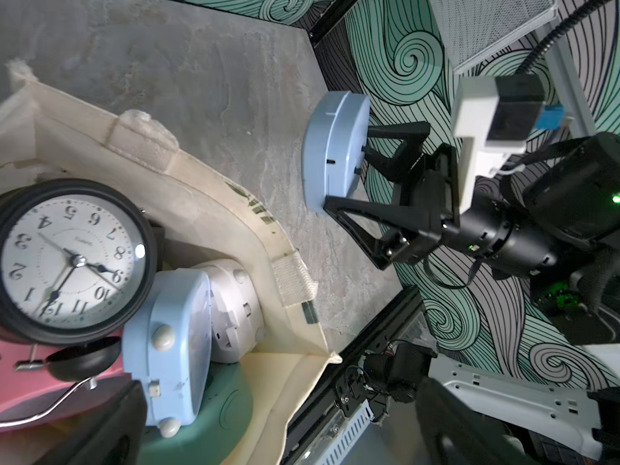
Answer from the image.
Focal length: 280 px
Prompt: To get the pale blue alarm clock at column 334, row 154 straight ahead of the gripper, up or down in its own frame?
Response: Up

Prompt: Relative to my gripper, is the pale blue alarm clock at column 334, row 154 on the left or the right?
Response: Right

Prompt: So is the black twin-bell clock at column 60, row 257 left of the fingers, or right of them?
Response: Left

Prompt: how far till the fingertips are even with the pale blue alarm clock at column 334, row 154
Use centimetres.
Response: Approx. 16.3 cm

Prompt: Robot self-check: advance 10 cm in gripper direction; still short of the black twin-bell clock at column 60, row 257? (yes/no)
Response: No

